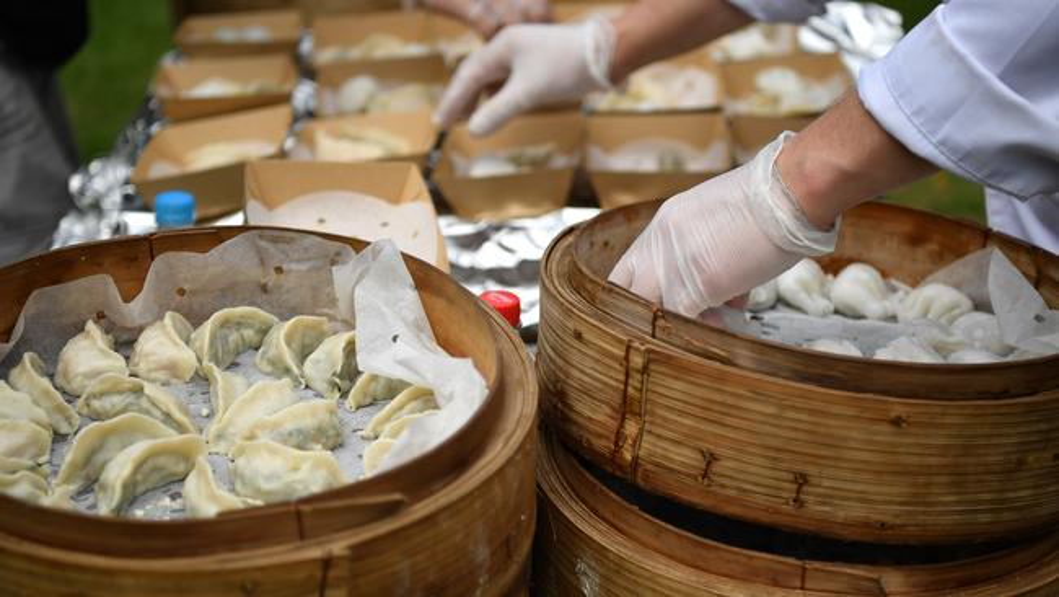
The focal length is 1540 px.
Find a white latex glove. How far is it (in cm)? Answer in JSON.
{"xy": [722, 238], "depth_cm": 105.1}
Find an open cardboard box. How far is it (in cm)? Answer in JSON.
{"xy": [354, 221], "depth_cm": 137.1}
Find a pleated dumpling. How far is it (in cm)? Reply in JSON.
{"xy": [134, 402], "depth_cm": 103.1}
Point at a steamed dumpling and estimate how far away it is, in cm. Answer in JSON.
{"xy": [105, 446], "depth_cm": 98.8}
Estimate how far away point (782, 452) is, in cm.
94.9
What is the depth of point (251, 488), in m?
0.960
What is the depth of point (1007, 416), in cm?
93.6
